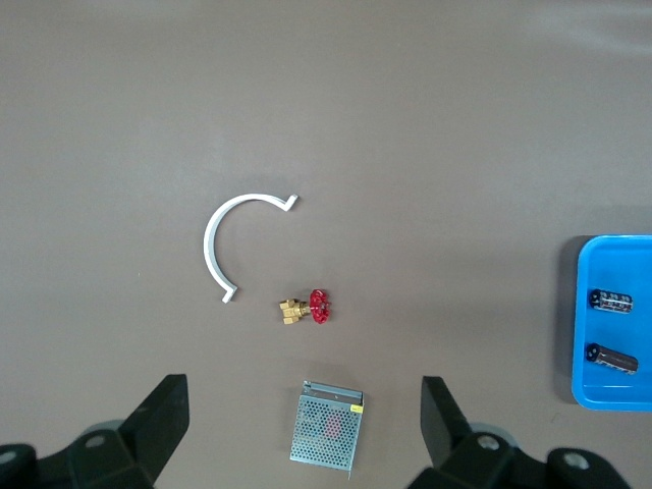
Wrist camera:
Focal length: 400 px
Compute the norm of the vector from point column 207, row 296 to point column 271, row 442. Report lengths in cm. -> 26.5 centimetres
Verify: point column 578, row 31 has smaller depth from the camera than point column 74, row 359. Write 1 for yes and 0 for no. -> 1
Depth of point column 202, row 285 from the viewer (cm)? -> 63.8 centimetres
